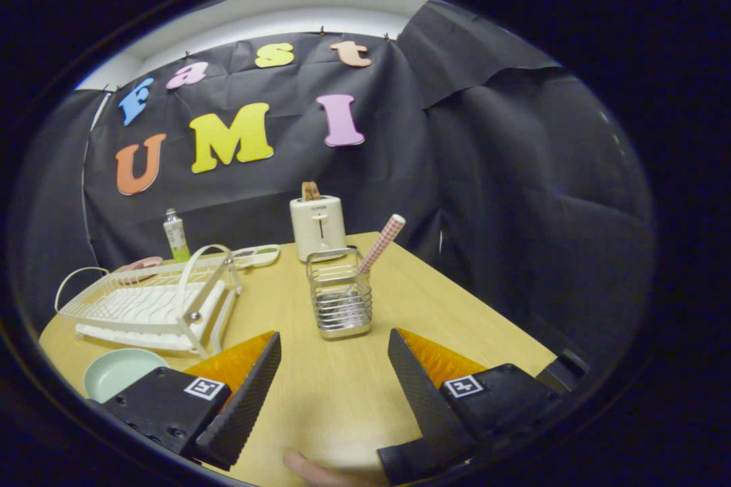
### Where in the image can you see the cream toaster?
(317,226)

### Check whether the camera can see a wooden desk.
yes

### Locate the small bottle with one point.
(175,235)

